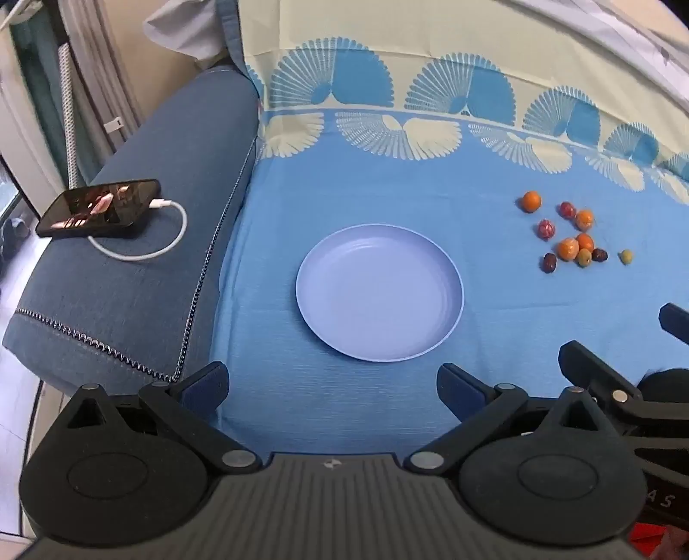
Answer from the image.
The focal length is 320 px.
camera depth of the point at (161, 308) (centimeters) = 28
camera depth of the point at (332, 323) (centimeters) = 37
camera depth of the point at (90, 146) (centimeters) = 61
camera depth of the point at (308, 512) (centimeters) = 5
